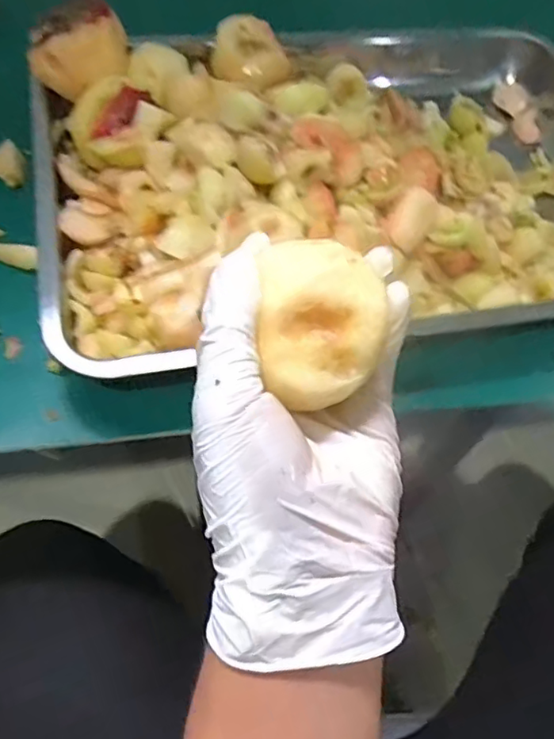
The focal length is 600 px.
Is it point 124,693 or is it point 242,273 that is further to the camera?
point 124,693

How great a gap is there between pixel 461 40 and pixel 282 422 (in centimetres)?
60.7

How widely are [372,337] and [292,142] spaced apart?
23.7 centimetres

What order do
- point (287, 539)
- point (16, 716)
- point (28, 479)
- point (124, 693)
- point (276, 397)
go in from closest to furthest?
point (287, 539)
point (276, 397)
point (16, 716)
point (124, 693)
point (28, 479)

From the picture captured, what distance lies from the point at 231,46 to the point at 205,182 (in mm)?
186

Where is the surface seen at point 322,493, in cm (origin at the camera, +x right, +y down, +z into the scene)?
(1.6, 4.4, 20.9)

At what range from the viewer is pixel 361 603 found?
0.211 metres

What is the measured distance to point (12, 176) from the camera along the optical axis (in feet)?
1.627

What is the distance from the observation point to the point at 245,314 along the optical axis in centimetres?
21.7

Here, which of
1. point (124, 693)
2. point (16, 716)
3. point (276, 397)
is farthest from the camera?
point (124, 693)

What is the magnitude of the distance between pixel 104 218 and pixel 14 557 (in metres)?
0.258

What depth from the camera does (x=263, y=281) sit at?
22.6 centimetres

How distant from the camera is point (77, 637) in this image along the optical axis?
446mm

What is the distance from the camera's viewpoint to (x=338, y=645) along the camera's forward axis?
20.7 centimetres

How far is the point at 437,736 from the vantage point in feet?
1.428

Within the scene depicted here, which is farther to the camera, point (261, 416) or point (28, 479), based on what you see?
point (28, 479)

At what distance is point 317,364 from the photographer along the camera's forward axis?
22.8cm

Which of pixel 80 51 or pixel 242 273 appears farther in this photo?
pixel 80 51

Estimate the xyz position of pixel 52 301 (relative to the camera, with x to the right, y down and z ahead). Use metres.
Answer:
(-0.141, -0.043, 0.376)

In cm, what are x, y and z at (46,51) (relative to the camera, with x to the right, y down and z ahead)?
(-17.6, -24.3, 46.2)

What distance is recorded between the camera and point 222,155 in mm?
407

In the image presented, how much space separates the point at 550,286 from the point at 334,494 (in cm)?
30.0

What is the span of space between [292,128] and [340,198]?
0.058 m
